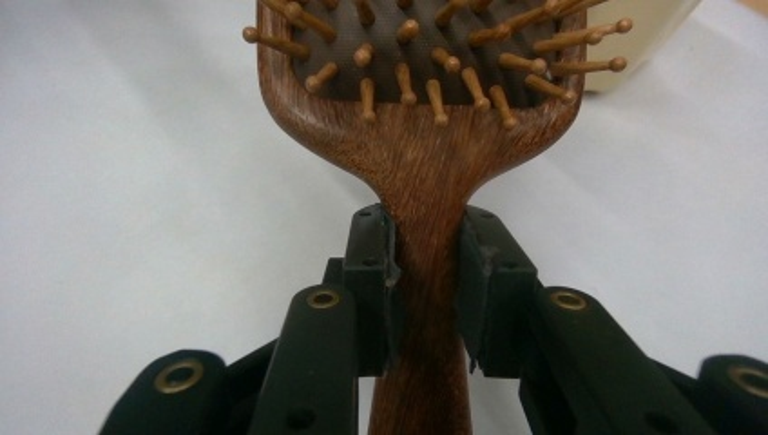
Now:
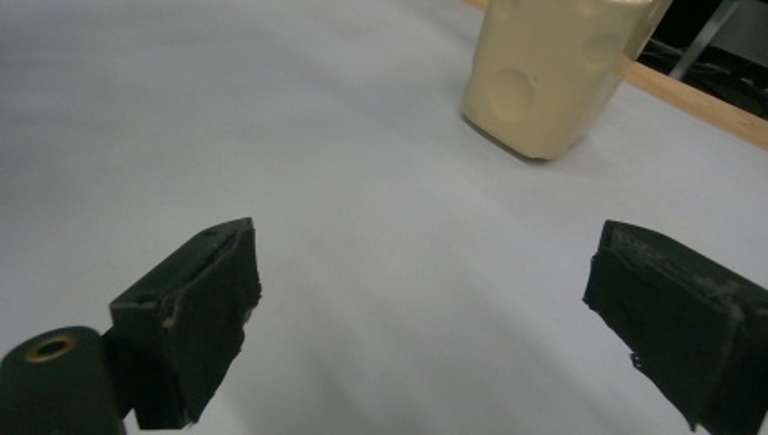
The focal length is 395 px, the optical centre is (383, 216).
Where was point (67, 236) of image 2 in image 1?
[46, 182]
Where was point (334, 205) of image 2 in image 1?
hidden
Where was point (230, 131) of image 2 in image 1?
[224, 53]
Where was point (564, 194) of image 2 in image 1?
[615, 136]
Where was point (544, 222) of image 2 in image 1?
[588, 170]
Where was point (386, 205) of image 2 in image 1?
hidden
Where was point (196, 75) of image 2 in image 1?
out of view
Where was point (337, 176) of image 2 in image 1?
hidden
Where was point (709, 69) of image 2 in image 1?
out of view
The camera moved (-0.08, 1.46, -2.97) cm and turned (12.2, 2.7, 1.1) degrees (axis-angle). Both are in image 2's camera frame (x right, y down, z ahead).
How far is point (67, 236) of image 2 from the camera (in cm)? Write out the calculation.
Same point in image 1: (46, 182)
Lens distortion: small
Without the rotation = (46, 182) rotated by (-12.2, -2.7, -1.1) degrees = (10, 274)
Disparity in x = 10 - 67 = -57 px
Pixels from centre = 10 - 383 = -373 px
Depth = (focal length * move right - pixels from centre * move ahead) / disparity = (395 * (-0.08) - (-373) * (-2.97)) / (-57) = (-31.6 - 1107.81) / (-57) = -1139.41 / (-57) = 20.0 cm
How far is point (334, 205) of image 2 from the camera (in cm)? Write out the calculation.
Same point in image 1: hidden, so can't triangulate
Estimated depth: about 23.2 cm
